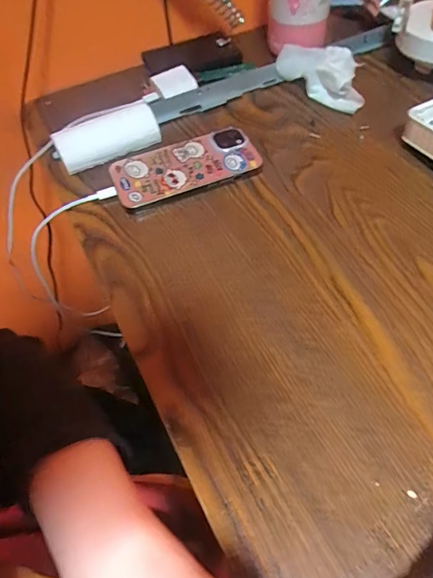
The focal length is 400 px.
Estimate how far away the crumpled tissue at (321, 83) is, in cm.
44.4
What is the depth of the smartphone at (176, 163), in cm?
39.6
